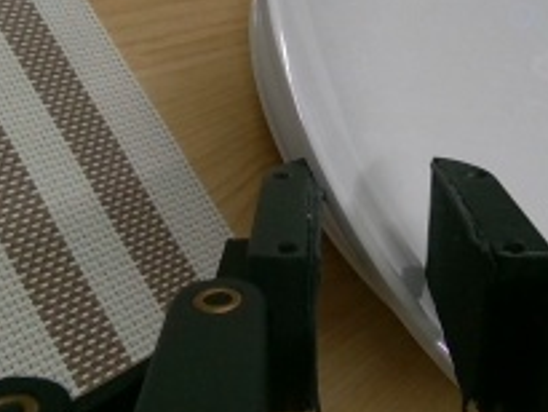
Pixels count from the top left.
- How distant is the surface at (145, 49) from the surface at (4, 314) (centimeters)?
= 8.2
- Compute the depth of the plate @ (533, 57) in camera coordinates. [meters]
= 0.197
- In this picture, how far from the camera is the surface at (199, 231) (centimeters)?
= 14.8
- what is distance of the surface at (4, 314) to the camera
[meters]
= 0.121
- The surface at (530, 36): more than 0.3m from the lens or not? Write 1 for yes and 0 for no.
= 0
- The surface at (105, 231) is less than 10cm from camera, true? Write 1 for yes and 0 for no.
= 0
